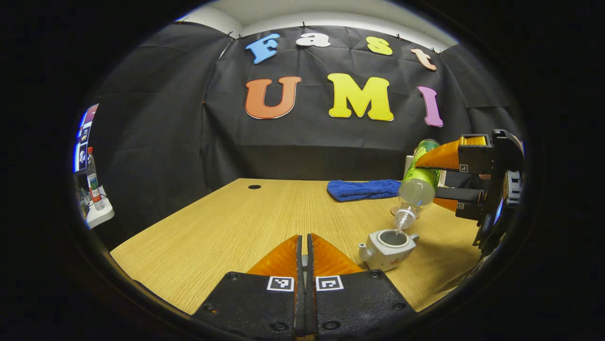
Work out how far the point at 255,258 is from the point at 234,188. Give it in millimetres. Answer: 435 millimeters
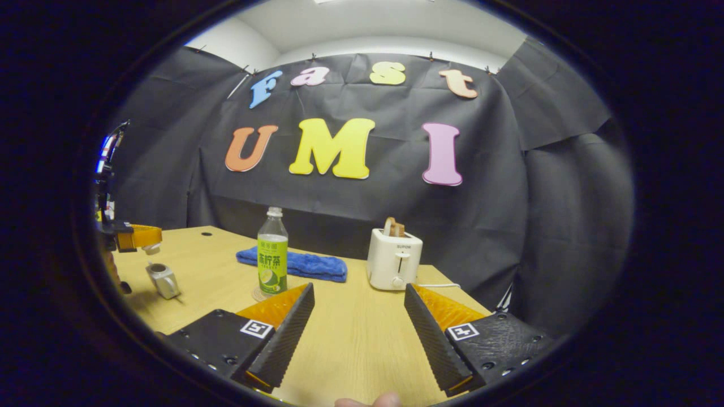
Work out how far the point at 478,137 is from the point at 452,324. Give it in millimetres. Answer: 852 millimeters
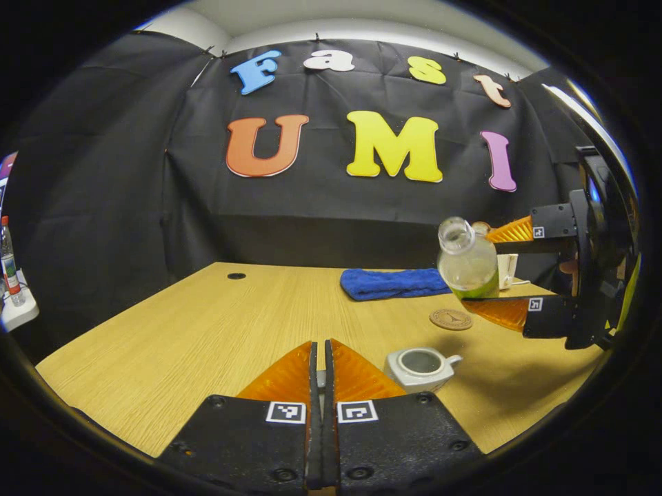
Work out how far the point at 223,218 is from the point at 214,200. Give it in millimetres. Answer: 82 millimeters
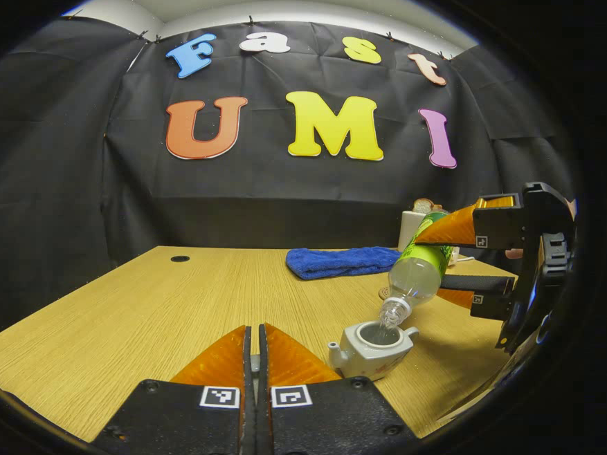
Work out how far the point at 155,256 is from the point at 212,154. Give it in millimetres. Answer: 406 millimeters
